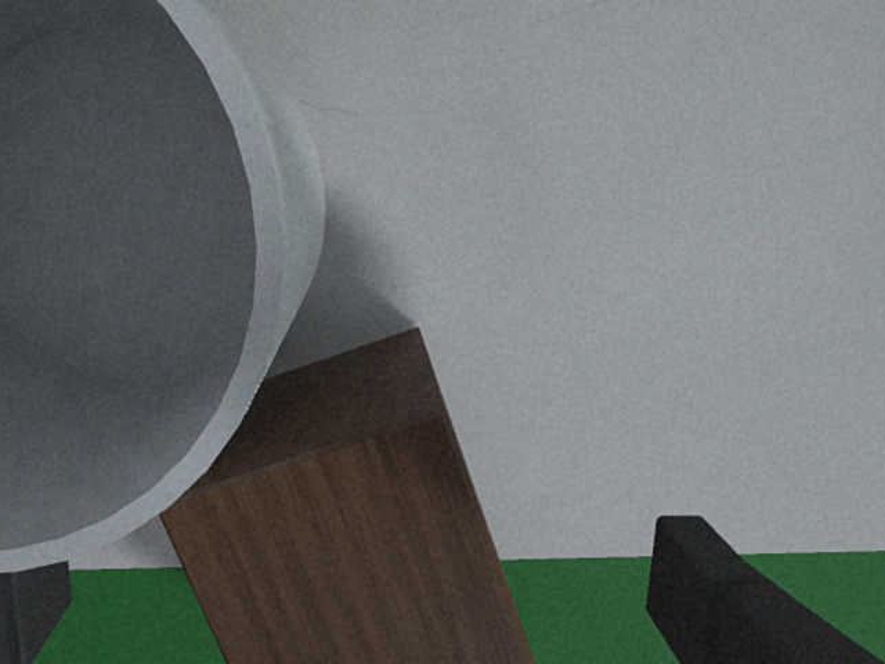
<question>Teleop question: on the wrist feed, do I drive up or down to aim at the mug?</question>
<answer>up</answer>
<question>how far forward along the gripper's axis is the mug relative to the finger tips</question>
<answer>1.4 inches</answer>
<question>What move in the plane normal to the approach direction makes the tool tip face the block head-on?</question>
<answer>left: 0.1 inches and up: 0.7 inches</answer>
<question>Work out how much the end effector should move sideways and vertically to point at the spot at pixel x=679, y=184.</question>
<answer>right: 2.6 inches and up: 2.6 inches</answer>
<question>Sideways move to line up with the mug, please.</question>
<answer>left: 2.9 inches</answer>
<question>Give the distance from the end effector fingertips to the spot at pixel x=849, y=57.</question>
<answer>5.4 inches</answer>
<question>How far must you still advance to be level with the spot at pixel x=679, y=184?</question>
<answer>1.5 inches</answer>
